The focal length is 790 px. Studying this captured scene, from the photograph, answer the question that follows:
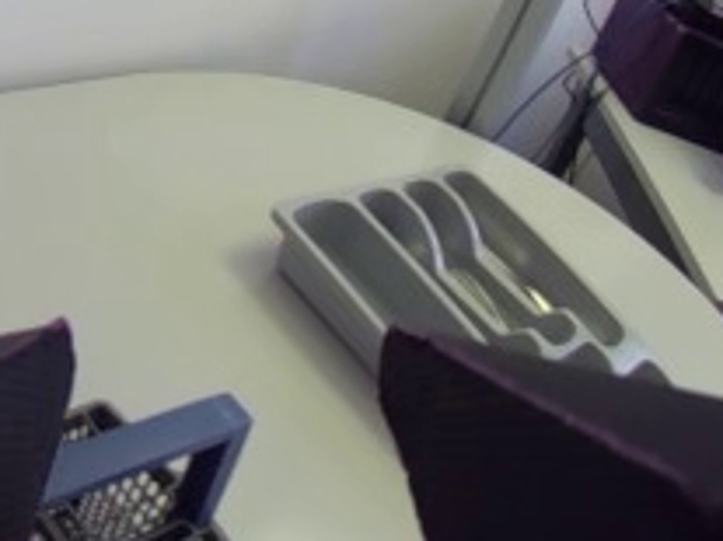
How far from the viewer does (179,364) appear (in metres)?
0.572

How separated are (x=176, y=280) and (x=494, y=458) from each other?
1.904ft

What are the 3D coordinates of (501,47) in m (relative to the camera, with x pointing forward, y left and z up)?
(1.022, -0.193, 0.292)

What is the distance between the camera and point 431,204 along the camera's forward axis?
80.7 centimetres

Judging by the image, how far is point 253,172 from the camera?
2.605ft

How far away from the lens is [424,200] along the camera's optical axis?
807 mm

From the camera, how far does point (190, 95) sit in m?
0.859

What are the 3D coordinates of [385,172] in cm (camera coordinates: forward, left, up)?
(89.8, -2.9, 11.0)

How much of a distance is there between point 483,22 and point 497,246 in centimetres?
76.2

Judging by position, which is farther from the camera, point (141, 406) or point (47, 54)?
point (47, 54)

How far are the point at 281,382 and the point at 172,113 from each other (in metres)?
0.363

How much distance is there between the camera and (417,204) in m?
0.807

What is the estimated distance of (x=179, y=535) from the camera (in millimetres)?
339

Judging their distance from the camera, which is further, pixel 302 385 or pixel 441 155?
pixel 441 155

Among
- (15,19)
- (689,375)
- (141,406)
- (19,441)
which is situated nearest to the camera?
(19,441)

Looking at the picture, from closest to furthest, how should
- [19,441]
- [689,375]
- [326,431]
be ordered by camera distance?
[19,441], [326,431], [689,375]

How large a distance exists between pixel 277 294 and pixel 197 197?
13.4cm

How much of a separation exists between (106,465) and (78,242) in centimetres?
41.2

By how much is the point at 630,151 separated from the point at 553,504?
4.315ft

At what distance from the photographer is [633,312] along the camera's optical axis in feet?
2.900

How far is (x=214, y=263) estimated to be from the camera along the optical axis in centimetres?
67.0

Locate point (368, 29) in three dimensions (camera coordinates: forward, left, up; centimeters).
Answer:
(117.6, -1.6, 36.7)

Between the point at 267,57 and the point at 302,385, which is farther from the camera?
the point at 267,57
